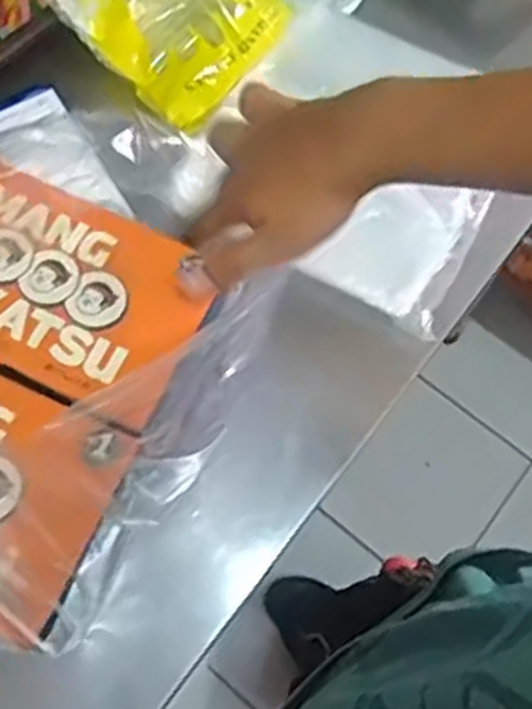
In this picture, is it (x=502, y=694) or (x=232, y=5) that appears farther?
(x=232, y=5)

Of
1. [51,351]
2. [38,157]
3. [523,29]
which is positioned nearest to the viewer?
[51,351]

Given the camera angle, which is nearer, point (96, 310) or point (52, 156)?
point (96, 310)

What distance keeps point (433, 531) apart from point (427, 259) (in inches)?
37.57

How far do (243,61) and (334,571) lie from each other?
3.246 ft

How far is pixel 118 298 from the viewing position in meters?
0.471

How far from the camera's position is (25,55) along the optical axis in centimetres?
74.8

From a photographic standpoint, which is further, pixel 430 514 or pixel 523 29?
pixel 430 514

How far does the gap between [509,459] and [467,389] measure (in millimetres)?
142

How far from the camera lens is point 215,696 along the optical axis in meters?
1.420

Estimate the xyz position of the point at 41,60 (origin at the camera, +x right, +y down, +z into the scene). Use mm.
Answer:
(-201, -264, 754)

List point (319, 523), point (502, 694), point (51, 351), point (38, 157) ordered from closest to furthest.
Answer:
point (502, 694) < point (51, 351) < point (38, 157) < point (319, 523)

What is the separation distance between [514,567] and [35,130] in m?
0.505

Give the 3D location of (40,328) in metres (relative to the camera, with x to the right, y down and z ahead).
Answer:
(-0.120, -0.014, 0.457)

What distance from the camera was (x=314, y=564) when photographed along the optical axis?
4.940 ft

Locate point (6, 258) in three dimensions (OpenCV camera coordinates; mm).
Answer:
(-143, -53, 469)

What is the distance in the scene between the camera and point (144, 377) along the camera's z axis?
1.505ft

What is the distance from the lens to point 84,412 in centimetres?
45.1

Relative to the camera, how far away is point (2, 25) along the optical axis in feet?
2.457

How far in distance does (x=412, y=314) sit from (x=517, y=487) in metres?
1.019

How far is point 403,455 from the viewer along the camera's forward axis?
157.9cm

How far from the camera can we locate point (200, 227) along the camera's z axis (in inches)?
20.46

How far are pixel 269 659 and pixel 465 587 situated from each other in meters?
0.971
